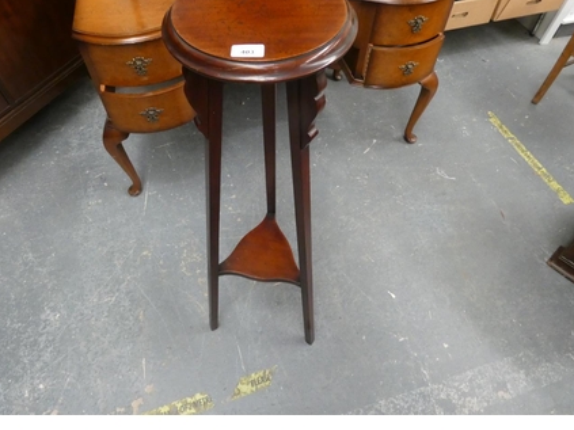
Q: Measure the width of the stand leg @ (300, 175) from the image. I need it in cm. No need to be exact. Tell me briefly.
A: Roughly 4 cm.
